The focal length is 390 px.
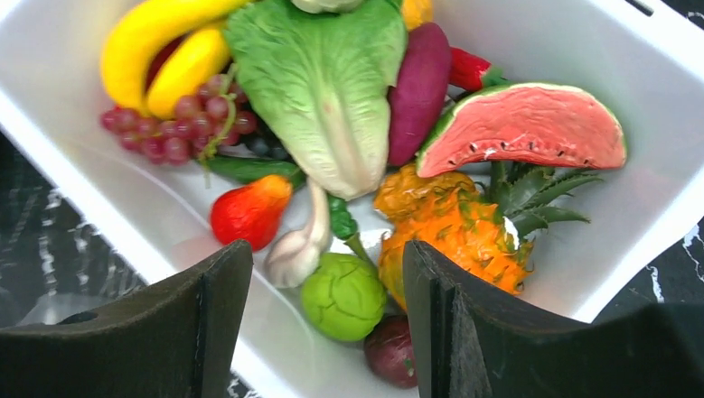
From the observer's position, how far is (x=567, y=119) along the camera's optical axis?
27.8cm

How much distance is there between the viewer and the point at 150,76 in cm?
34.0

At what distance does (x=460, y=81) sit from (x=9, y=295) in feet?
1.565

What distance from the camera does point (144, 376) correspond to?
6.8cm

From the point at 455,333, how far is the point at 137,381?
63 millimetres

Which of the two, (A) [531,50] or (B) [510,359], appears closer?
(B) [510,359]

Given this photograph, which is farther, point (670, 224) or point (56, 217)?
point (56, 217)

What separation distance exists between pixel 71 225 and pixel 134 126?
14.3 centimetres

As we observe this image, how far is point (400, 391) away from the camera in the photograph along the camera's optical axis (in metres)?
0.296

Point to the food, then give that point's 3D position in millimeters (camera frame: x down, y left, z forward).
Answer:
(325, 81), at (-83, 19, 279)

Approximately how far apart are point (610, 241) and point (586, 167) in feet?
0.258

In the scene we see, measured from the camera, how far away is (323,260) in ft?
1.038

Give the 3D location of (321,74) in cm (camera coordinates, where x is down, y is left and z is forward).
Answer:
(-8.9, 2.2, 27.9)

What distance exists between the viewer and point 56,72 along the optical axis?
29.8cm

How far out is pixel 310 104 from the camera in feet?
0.944

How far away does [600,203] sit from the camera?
281 mm

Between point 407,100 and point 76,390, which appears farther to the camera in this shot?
point 407,100

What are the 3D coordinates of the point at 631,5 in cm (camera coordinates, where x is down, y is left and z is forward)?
(-11.2, -16.2, 22.7)
